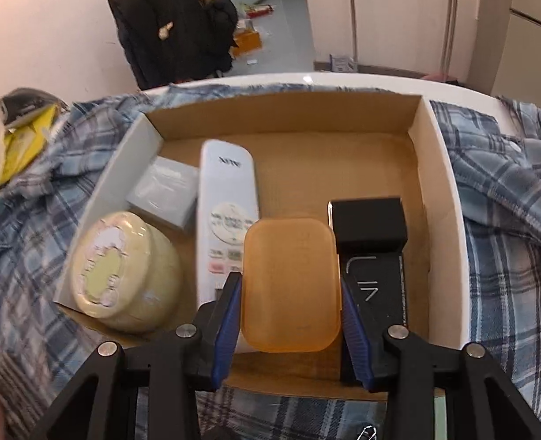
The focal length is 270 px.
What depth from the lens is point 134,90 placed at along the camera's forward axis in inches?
65.91

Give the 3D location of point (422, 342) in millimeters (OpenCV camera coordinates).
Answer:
(45, 38, 67)

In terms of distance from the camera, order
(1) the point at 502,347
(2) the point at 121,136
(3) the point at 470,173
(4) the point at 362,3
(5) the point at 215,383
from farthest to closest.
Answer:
(4) the point at 362,3, (2) the point at 121,136, (3) the point at 470,173, (1) the point at 502,347, (5) the point at 215,383

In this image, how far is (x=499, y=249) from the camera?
0.428 feet

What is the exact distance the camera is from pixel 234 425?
12.0cm

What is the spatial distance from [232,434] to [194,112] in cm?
23.1

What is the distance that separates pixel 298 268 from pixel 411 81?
0.25 meters

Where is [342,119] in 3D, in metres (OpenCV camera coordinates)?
(0.054, -0.076, 0.189)

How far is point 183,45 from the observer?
1077mm

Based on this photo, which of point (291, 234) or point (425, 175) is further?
point (425, 175)

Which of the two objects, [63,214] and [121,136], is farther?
[121,136]

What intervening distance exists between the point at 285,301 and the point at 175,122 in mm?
187

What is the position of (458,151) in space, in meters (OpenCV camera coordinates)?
(0.136, -0.049, 0.158)

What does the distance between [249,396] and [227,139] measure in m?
0.19

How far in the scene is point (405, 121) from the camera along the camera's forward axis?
0.17 meters

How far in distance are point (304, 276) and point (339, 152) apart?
0.11 metres

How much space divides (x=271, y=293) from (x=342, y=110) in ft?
0.46

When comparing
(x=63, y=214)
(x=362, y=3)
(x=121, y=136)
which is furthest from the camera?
(x=362, y=3)

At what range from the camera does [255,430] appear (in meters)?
0.12

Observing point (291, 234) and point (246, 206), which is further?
point (246, 206)

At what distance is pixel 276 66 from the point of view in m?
1.65

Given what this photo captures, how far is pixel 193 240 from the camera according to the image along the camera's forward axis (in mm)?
181

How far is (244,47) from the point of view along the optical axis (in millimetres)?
1815
